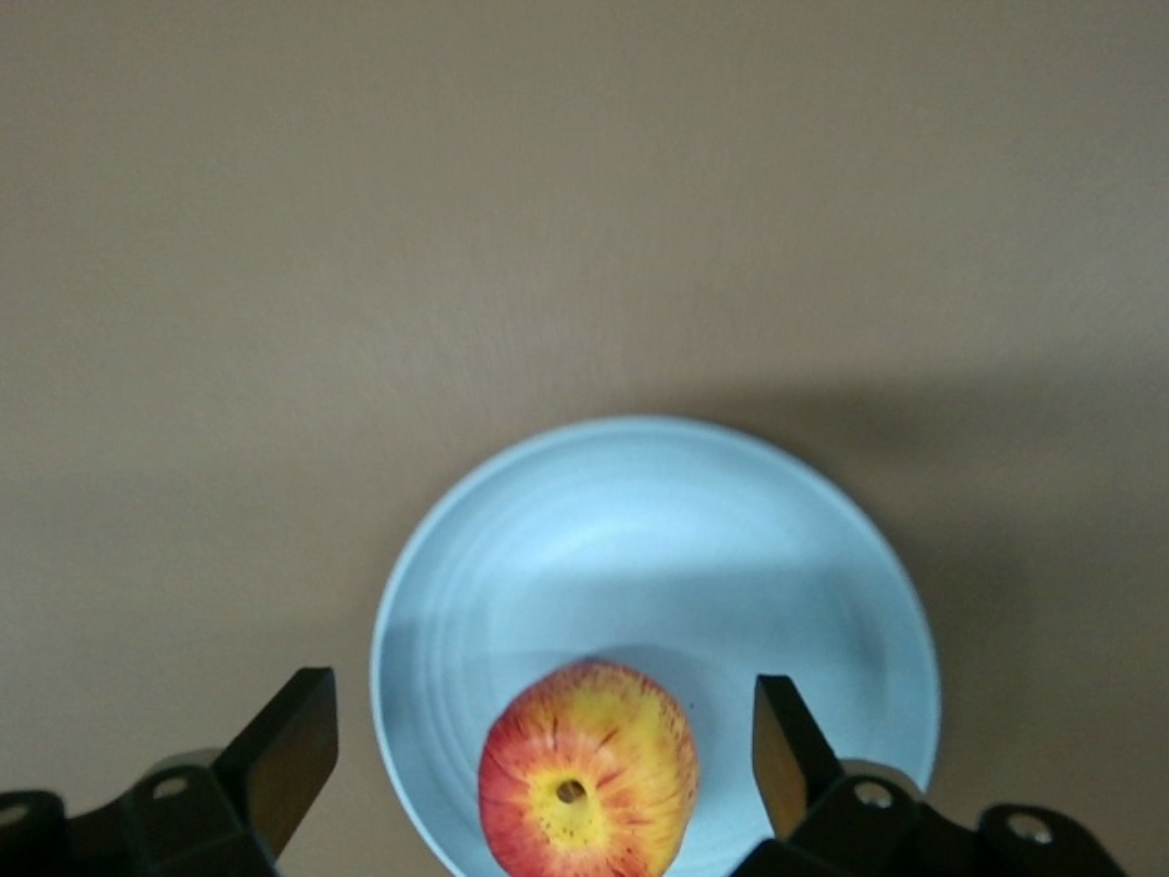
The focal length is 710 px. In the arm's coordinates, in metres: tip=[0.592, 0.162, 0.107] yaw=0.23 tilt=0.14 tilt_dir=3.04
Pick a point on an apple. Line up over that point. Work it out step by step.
Apple: at (589, 773)
Going straight down, the gripper lands at: (602, 597)
Error right in the picture ≈ 0.002 m
Error up in the picture ≈ -0.040 m
Picture right, in the arm's axes = (cos(yaw), sin(yaw)) = (cos(0.23), sin(0.23)) = (0.974, 0.228)
Picture up, in the arm's axes = (-sin(yaw), cos(yaw)) = (-0.228, 0.974)
Move = error right × picture right + error up × picture up = 0.002 × (0.974, 0.228) + (-0.040) × (-0.228, 0.974) = (0.011, -0.039) m
Target = tip + move = (0.592, 0.162) + (0.011, -0.039) = (0.603, 0.123) m
Distance to move = √(0.011² + (-0.039)²) = 0.041 m
Lined up before moving (within 0.02 m)? 0.041 ≥ 0.02, so no
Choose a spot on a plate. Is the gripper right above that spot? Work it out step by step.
Plate: at (642, 532)
Going straight down, the gripper lands at: (602, 597)
Error right in the picture ≈ 0.015 m
Error up in the picture ≈ 0.025 m
Picture right, in the arm's axes = (cos(yaw), sin(yaw)) = (cos(0.23), sin(0.23)) = (0.974, 0.228)
Picture up, in the arm's axes = (-sin(yaw), cos(yaw)) = (-0.228, 0.974)
Move = error right × picture right + error up × picture up = 0.015 × (0.974, 0.228) + 0.025 × (-0.228, 0.974) = (0.009, 0.028) m
Target = tip + move = (0.592, 0.162) + (0.009, 0.028) = (0.601, 0.190) m
Distance to move = √(0.009² + 0.028²) = 0.029 m
Lined up (within 0.02 m)? 0.029 ≥ 0.02, so no
